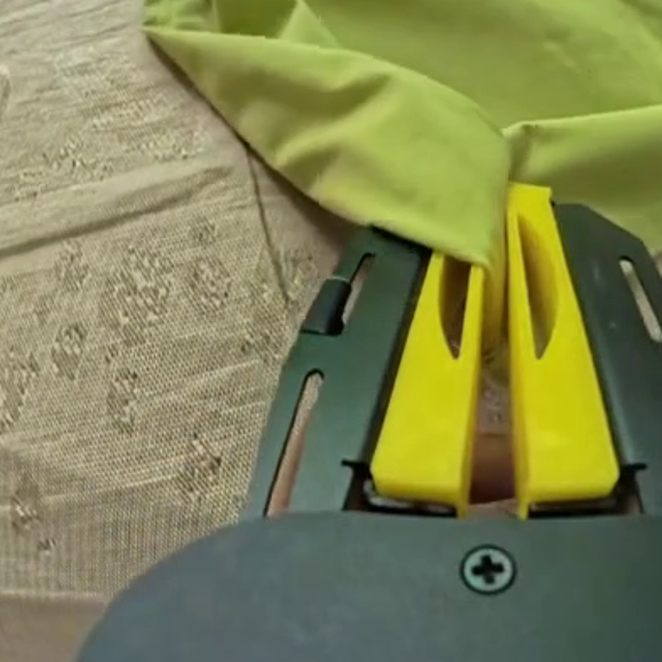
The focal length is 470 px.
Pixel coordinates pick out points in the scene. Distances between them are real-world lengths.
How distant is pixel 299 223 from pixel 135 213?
8.5 cm

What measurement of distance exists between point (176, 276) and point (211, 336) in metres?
0.035

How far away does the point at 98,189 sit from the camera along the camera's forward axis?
0.781ft

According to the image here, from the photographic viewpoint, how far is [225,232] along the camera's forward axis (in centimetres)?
23.5

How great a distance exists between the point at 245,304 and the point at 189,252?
38 mm

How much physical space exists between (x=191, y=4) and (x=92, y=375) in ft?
0.726

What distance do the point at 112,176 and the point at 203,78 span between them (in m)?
0.071

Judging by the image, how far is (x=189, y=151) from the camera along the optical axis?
0.797ft

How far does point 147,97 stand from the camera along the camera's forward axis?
0.249m

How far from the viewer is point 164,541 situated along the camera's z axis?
0.697 ft

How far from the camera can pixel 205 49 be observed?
0.226 metres

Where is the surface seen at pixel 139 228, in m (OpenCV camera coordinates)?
(-0.099, -0.045, 0.235)

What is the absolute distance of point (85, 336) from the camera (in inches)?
8.82

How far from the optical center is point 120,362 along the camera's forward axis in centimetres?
22.3

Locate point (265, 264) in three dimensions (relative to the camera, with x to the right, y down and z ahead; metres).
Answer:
(-0.032, -0.031, 0.233)

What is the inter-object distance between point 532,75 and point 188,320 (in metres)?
0.245

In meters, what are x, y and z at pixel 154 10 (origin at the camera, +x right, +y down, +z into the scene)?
(-0.127, -0.187, 0.254)

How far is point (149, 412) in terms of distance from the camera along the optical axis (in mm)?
219
